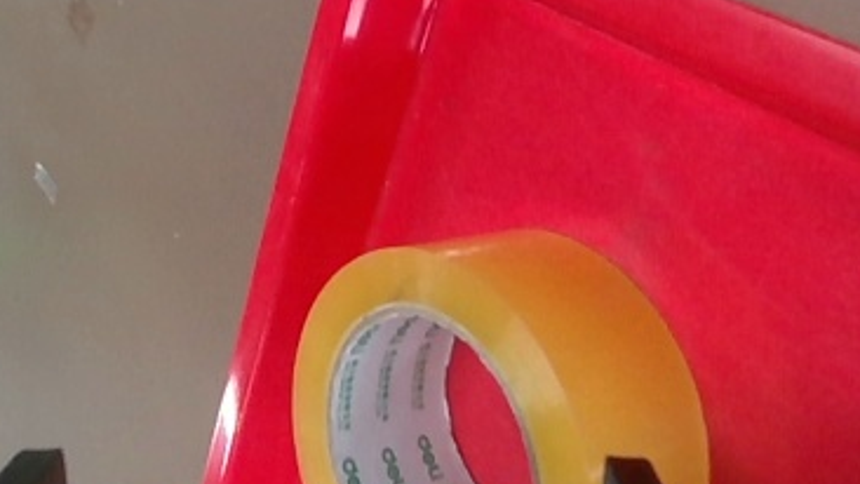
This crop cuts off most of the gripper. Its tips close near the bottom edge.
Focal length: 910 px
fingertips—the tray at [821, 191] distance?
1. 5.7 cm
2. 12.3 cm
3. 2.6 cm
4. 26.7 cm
2. 12.3 cm

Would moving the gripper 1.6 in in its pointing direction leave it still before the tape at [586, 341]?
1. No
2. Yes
2. Yes

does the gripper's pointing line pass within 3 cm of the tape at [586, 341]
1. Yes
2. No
2. No

